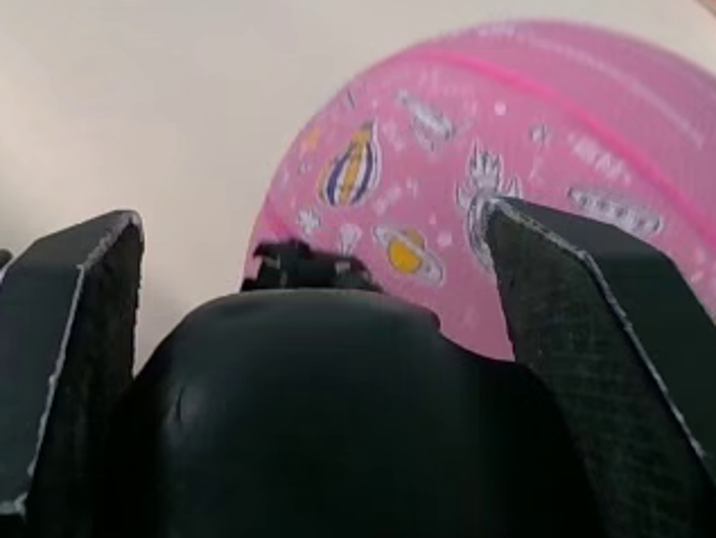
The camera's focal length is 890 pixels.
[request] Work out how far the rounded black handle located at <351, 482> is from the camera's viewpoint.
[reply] Its depth is about 6.8 cm.
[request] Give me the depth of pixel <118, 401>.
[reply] Looks like 7.9 cm.
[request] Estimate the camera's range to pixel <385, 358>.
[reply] Close to 7.7 cm.
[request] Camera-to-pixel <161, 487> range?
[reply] Its depth is about 6.7 cm.
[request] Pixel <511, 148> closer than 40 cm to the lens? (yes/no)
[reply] Yes.
